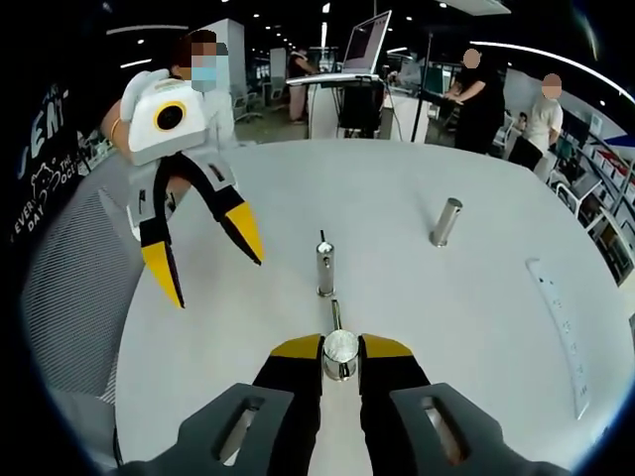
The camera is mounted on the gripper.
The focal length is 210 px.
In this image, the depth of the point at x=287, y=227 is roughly 265 millimeters.
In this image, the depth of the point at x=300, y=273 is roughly 217 millimeters.
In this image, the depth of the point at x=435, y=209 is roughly 300 millimeters.
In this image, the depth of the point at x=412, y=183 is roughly 351 millimeters.
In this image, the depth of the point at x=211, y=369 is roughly 140 millimeters.
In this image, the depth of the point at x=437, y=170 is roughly 402 millimeters.
